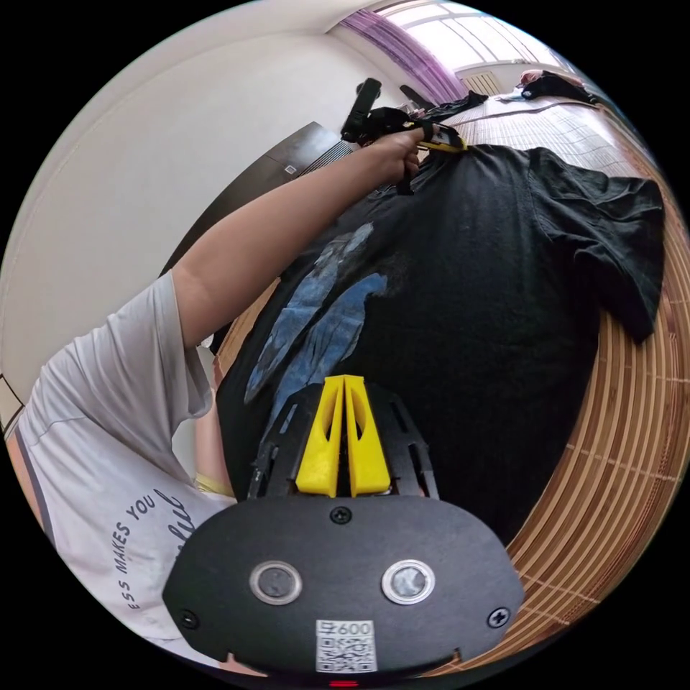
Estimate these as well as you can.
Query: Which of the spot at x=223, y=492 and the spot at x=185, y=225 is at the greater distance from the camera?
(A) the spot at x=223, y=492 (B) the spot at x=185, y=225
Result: B
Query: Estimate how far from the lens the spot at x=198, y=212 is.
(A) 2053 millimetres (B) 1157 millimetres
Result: B
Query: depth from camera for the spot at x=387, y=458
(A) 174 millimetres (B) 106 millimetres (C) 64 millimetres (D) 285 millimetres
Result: C
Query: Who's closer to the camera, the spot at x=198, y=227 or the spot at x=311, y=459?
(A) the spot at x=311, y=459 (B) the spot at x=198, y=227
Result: A
